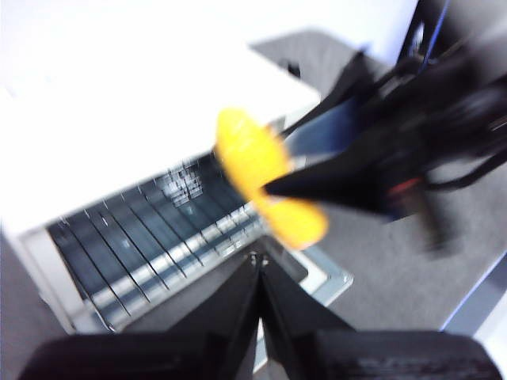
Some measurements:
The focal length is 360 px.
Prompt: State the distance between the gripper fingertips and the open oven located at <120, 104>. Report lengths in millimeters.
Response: 336

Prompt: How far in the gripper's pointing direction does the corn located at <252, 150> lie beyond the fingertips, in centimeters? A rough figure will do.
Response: 12

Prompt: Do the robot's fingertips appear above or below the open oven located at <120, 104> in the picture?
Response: below

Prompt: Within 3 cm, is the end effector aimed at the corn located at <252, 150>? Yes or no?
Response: yes

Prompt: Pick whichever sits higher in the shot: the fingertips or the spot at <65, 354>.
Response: the fingertips

